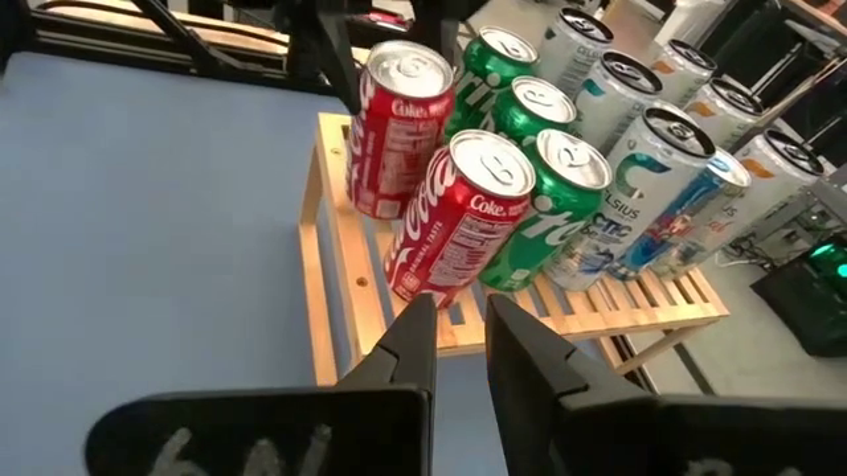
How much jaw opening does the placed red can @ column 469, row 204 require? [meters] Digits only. 0.060
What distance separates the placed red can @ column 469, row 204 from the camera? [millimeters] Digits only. 233
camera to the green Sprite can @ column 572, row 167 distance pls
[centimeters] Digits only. 27.3
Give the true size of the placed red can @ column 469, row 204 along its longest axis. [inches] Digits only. 5.0
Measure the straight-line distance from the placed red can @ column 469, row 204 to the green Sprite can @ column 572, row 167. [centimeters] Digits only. 8.5
